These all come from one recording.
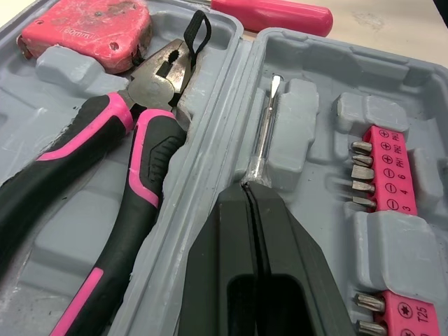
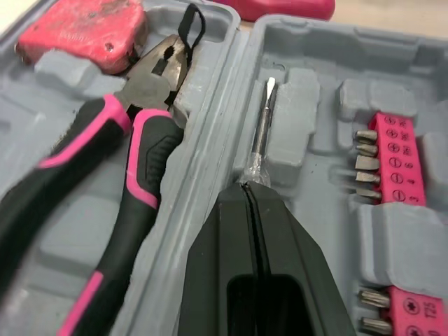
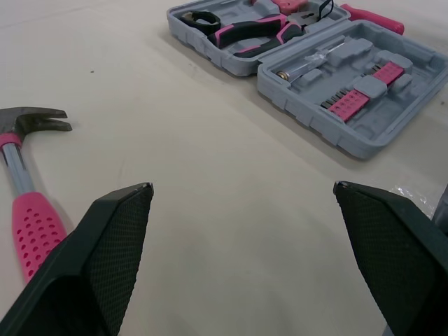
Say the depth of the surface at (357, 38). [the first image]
Its depth is about 7.8 inches.
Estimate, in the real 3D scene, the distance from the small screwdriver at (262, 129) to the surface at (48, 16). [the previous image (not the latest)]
Looks like 5.3 inches.
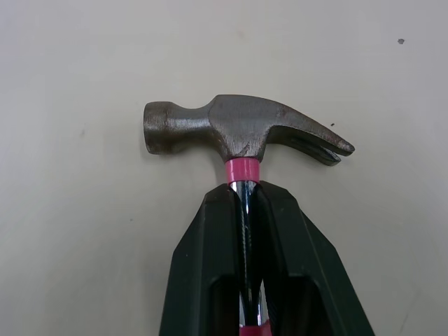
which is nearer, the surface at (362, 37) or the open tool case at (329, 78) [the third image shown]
The nearer one is the open tool case at (329, 78).
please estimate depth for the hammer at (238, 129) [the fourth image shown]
3.9 inches.
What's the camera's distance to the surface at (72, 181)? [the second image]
4.2 inches, roughly.
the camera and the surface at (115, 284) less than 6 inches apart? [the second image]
yes
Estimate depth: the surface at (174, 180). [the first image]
It's about 4.1 inches away.
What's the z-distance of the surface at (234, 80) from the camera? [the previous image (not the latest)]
The depth is 9.6 inches.
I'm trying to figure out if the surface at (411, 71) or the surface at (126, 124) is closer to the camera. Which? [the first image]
The surface at (126, 124) is closer.
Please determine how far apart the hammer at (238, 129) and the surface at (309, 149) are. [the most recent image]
approx 1.3 inches
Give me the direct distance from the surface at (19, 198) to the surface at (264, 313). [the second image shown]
3.4 inches or so.
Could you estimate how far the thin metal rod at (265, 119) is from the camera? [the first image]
The depth is 5.1 inches.
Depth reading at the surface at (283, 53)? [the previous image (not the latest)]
Depth: 9.3 inches.
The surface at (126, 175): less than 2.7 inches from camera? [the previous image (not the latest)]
no
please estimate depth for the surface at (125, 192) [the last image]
Roughly 4.1 inches.
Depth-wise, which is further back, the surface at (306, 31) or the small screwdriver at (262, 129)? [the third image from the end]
The surface at (306, 31) is more distant.
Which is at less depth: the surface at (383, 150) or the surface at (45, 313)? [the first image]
Going with the surface at (45, 313).
